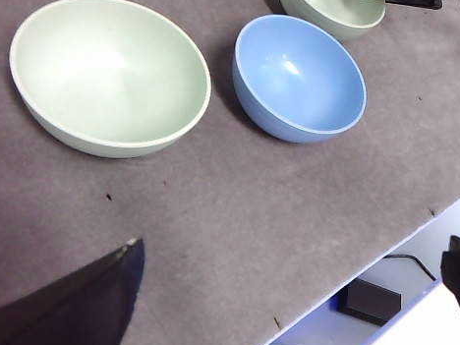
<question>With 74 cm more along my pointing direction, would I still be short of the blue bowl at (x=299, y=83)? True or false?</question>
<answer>false</answer>
